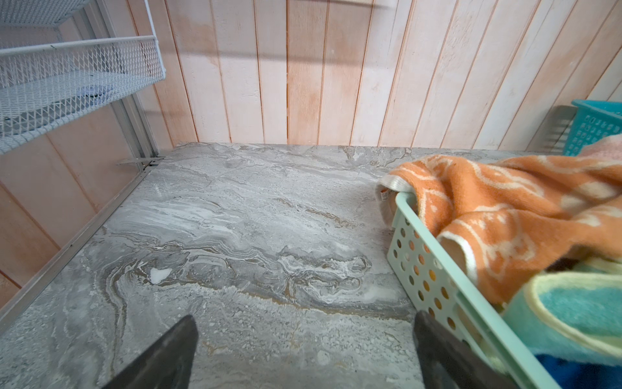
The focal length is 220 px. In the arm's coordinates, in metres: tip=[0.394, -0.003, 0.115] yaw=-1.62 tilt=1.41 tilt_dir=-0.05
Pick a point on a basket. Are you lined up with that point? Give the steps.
Basket: at (441, 292)
Going straight down, the gripper lands: below the picture
Gap right in the picture ≈ 0.105 m
Gap up in the picture ≈ 0.046 m
Picture right, in the arm's axes = (cos(yaw), sin(yaw)) = (cos(-1.62), sin(-1.62)) = (-0.049, -0.999)
Picture up, in the arm's axes = (-sin(yaw), cos(yaw)) = (0.999, -0.049)
Move = gap right × picture right + gap up × picture up = 0.105 × (-0.049, -0.999) + 0.046 × (0.999, -0.049) = (0.041, -0.107) m
New position = tip + move = (0.394, -0.003) + (0.041, -0.107) = (0.435, -0.110) m
Distance to move = √(0.041² + (-0.107)²) = 0.115 m
Lined up (within 0.02 m)? 0.115 ≥ 0.02, so no
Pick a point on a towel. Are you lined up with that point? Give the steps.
Towel: at (519, 212)
Going straight down, the gripper lands: below the picture
Gap right in the picture ≈ 0.164 m
Gap up in the picture ≈ 0.080 m
Picture right, in the arm's axes = (cos(yaw), sin(yaw)) = (cos(-1.62), sin(-1.62)) = (-0.049, -0.999)
Picture up, in the arm's axes = (-sin(yaw), cos(yaw)) = (0.999, -0.049)
Move = gap right × picture right + gap up × picture up = 0.164 × (-0.049, -0.999) + 0.080 × (0.999, -0.049) = (0.072, -0.168) m
New position = tip + move = (0.394, -0.003) + (0.072, -0.168) = (0.466, -0.171) m
Distance to move = √(0.072² + (-0.168)²) = 0.183 m
Lined up (within 0.02 m)? 0.183 ≥ 0.02, so no
